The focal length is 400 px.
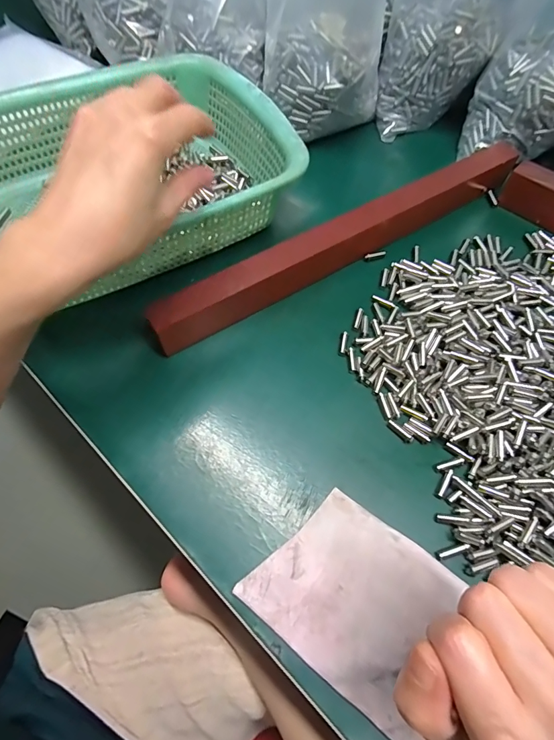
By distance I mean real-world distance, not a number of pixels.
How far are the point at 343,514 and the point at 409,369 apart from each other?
0.12 m

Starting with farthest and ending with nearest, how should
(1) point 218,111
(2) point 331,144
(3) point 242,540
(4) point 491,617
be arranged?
(2) point 331,144 → (1) point 218,111 → (3) point 242,540 → (4) point 491,617

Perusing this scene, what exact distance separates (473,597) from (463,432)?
147 millimetres

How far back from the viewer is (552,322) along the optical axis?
334mm

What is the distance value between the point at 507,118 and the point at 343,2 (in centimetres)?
20.7

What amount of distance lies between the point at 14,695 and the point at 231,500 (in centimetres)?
25.1

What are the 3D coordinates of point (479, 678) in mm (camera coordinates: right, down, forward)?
(68, 104, 134)

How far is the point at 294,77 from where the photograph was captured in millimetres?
406

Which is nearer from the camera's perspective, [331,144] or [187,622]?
[187,622]

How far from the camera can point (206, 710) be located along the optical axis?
0.33 m

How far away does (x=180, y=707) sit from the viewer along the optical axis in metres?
0.33

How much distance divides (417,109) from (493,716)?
0.53 metres

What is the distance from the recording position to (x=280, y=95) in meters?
0.42

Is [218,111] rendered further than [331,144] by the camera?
No

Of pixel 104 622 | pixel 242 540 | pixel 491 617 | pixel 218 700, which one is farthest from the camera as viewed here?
pixel 104 622

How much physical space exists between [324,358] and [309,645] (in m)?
0.19

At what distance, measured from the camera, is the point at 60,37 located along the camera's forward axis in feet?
1.76

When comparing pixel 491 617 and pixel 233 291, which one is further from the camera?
pixel 233 291

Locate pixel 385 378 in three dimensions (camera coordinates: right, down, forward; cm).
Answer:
(8.5, 0.7, 31.0)

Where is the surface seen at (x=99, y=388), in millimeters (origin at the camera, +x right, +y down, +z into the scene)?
(-139, 14, 311)

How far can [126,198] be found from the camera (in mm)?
204

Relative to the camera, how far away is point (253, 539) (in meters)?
0.26

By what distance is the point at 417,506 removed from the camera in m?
0.27
